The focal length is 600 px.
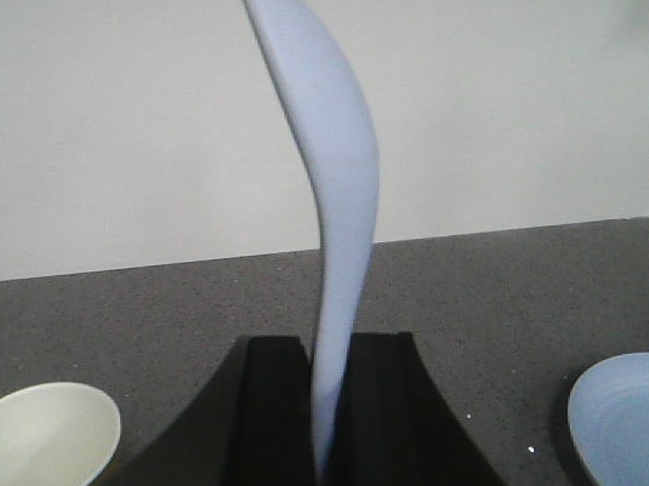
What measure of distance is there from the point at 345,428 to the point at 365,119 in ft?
0.153

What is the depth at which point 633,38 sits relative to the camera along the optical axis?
2.331 ft

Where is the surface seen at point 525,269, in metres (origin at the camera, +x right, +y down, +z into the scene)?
(0.243, 0.032, 0.730)

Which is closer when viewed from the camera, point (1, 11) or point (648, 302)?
point (1, 11)

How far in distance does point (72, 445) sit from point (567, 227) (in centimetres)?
67.4

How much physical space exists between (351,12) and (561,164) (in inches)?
13.69

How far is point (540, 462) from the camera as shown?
0.486m

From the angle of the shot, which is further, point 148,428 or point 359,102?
point 148,428

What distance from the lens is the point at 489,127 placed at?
72.7cm

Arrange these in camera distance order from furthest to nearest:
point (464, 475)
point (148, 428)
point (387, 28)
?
point (387, 28), point (148, 428), point (464, 475)

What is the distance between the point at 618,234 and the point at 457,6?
38.5 cm

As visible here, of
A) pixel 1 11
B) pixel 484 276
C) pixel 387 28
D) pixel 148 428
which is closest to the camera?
pixel 148 428

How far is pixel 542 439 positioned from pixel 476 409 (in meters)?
0.057

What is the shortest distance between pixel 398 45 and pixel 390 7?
0.135 feet

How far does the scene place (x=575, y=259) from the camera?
0.750 metres

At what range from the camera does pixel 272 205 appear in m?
0.711

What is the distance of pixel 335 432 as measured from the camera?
0.307 feet

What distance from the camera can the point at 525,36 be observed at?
67.9 cm

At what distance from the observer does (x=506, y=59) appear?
687 mm

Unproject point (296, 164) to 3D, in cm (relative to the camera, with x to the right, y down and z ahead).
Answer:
(-3.2, -9.1, 69.0)

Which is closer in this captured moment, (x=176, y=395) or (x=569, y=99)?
(x=176, y=395)

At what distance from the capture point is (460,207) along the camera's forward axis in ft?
2.548

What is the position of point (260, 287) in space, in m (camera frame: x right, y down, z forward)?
(-0.073, 0.051, 0.681)
